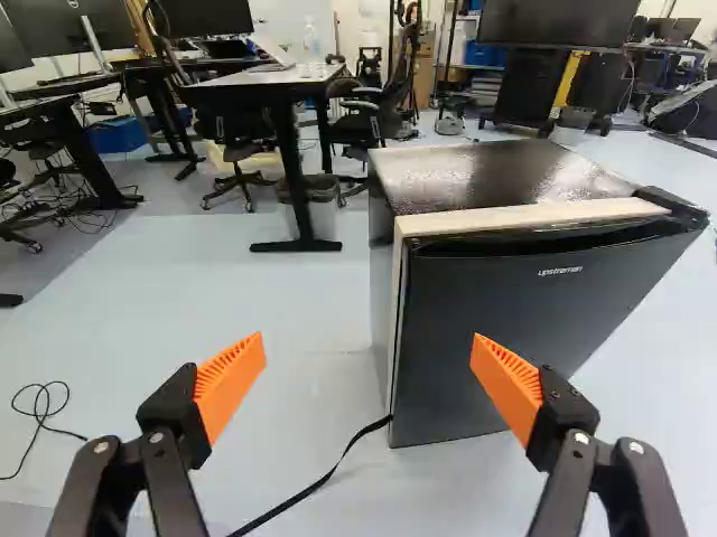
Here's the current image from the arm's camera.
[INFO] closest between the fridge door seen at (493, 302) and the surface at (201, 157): the fridge door seen at (493, 302)
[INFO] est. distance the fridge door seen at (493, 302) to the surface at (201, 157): 3.56 metres
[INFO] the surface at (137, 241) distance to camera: 1.73 metres
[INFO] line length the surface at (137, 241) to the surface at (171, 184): 0.96 metres
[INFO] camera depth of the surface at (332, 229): 1.62 metres
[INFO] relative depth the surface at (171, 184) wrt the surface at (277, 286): 1.02 metres
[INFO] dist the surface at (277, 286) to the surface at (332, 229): 0.49 metres
